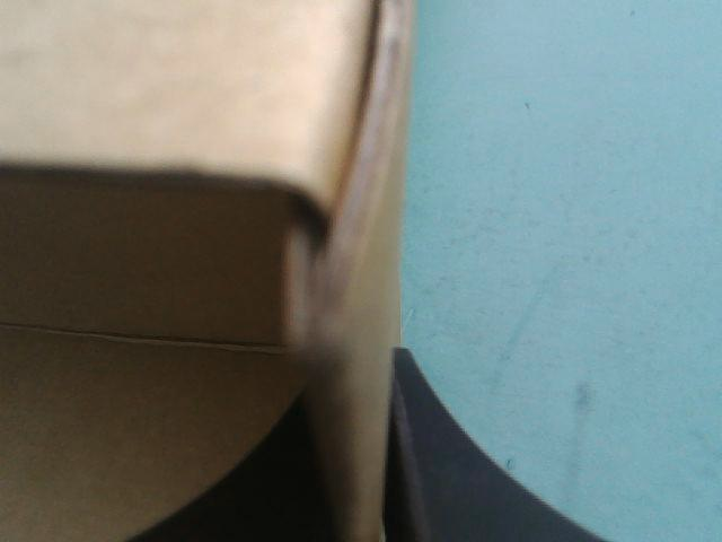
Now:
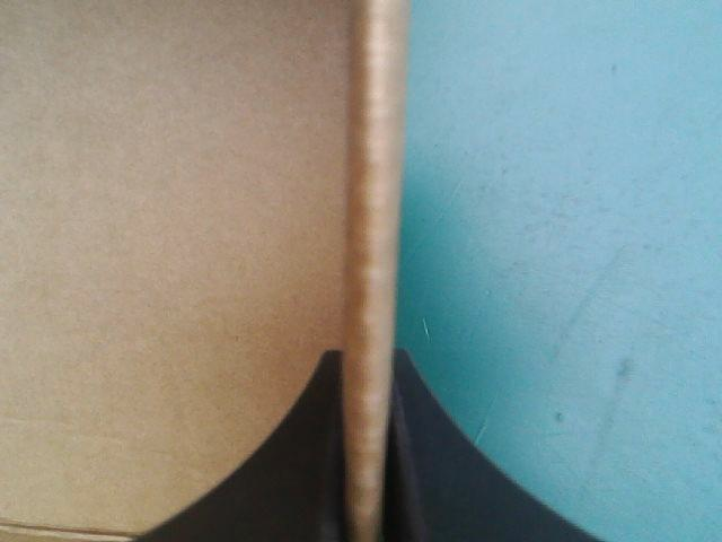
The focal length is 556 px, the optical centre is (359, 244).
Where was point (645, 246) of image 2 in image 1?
[584, 258]
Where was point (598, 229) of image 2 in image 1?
[531, 242]
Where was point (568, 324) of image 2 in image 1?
[508, 345]
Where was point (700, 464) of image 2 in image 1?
[702, 523]
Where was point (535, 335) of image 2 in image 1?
[470, 360]
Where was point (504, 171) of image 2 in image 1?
[427, 189]
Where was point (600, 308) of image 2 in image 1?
[544, 325]
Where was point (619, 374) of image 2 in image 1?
[578, 403]
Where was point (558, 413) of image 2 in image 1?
[508, 459]
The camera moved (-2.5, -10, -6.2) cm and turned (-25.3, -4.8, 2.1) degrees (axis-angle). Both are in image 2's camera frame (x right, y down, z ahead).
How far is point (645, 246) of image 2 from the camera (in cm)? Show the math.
In image 1: (584, 258)
Lens distortion: small
Without the rotation = (584, 258) rotated by (25.3, 4.8, -2.1) degrees = (662, -18)
Disparity in y = -18 - 246 = -264 px
Pixels from centre = -18 - 244 = -262 px
Depth = (focal length * move down - pixels from centre * move ahead) / disparity = (556 * (-10) - (-262) * (-6.2)) / (-264) = (-5560 - 1624.4) / (-264) = -7184.4 / (-264) = 27.2 cm
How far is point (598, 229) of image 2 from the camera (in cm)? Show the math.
In image 1: (531, 242)
Lens distortion: small
Without the rotation = (531, 242) rotated by (25.3, 4.8, -2.1) degrees = (602, -35)
Disparity in y = -35 - 229 = -264 px
Pixels from centre = -35 - 244 = -279 px
Depth = (focal length * move down - pixels from centre * move ahead) / disparity = (556 * (-10) - (-279) * (-6.2)) / (-264) = (-5560 - 1729.8) / (-264) = -7289.8 / (-264) = 27.6 cm
